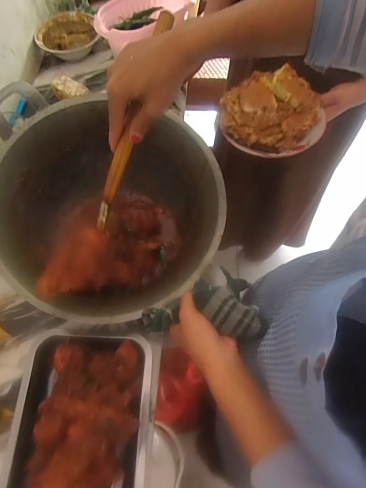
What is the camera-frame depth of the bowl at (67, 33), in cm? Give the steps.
Edge pixels: (34, 37), (99, 37)
Actual span across the line of sight: about 16.8 cm
Apparent span = 99 - 34 = 65 px
Focal length: about 340 px
Depth = focal length * actual span / apparent span = 340 * 16.8 / 65 = 87.9 cm
